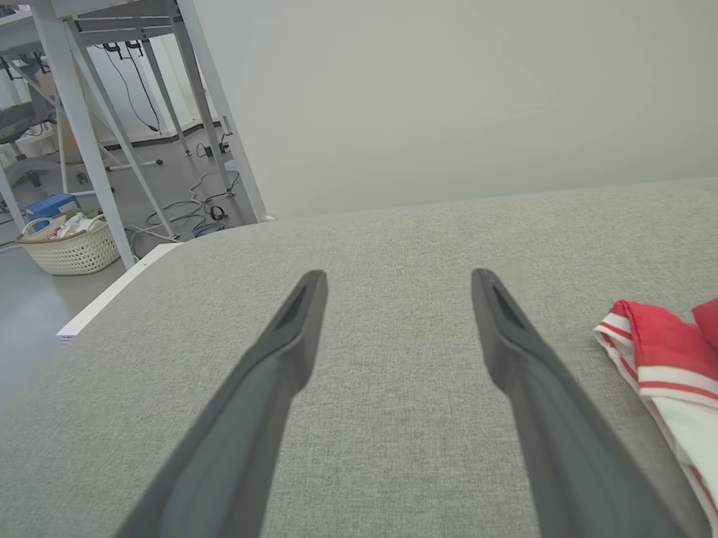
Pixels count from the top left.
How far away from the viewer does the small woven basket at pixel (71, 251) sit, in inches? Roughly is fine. 50 in
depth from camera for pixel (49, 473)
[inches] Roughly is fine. 10 in
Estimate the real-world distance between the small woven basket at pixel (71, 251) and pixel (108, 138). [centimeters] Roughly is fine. 174 cm
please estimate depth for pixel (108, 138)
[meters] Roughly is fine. 2.58 m
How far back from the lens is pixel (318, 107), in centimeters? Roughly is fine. 66 cm
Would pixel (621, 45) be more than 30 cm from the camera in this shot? Yes
